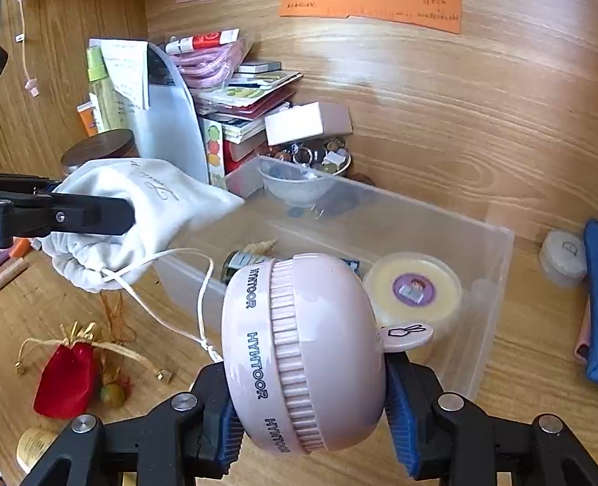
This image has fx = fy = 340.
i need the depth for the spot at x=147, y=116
38.5 centimeters or so.
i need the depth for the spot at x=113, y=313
28.9 centimeters or so.
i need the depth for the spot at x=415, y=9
27.2 centimeters or so.
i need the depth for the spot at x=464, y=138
32.7 centimeters or so.
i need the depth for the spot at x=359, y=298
8.6 centimeters or so.
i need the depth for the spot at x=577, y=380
20.4 centimeters or so.
